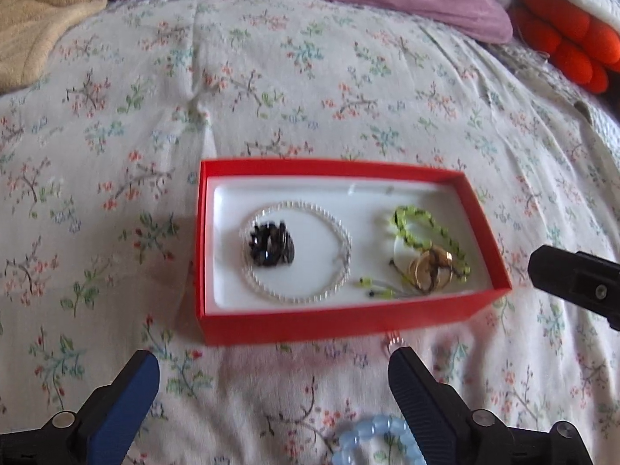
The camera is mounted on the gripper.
1. How wide does the hand have to open to take the black hair clip at (x=271, y=247)? Roughly is fine. Spell it out.
one inch
2. Seen from the camera, which is farther off, the black hair clip at (x=271, y=247) or the bedsheet at (x=61, y=225)?
the bedsheet
3. Find the depth of the red box at (x=317, y=324). Roughly is fine. Spell it out.
six inches
4. How far would I have to move to get from the red box at (x=317, y=324) to the black hair clip at (x=271, y=247) in a straight line? Roughly is fine. Spell it out.
two inches
